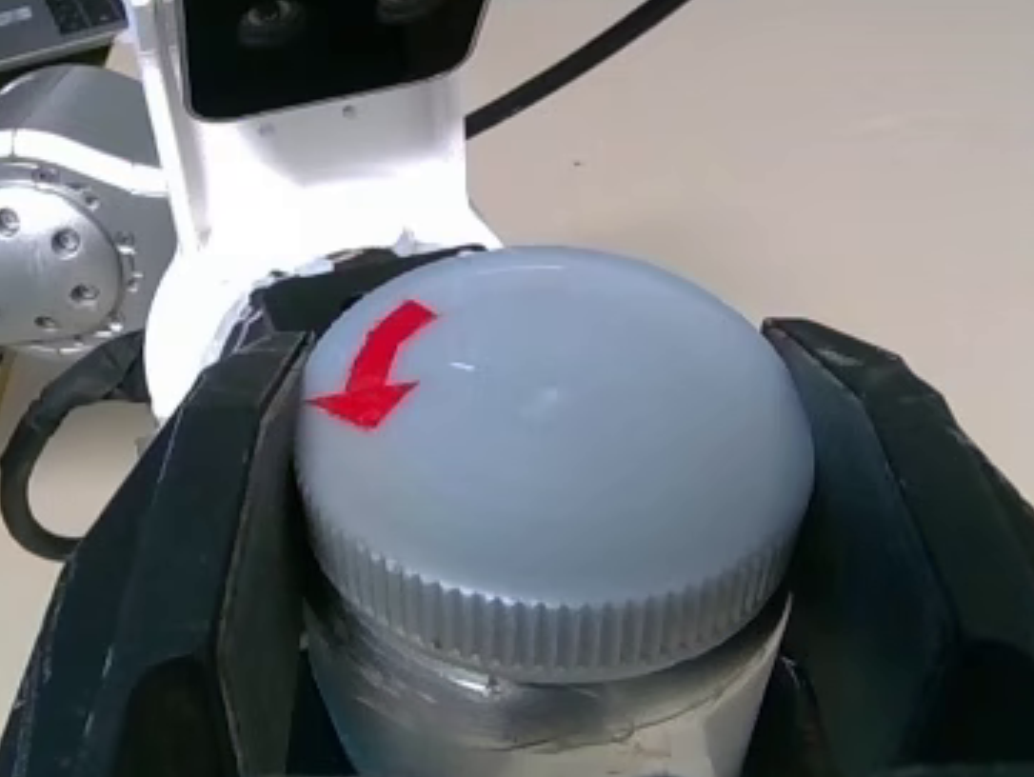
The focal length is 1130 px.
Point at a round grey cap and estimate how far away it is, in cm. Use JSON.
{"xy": [558, 455], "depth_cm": 10.9}
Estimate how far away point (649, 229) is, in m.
0.472
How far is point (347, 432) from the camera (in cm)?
11.0
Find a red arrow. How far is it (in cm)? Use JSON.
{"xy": [367, 398], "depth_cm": 11.4}
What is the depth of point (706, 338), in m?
0.122
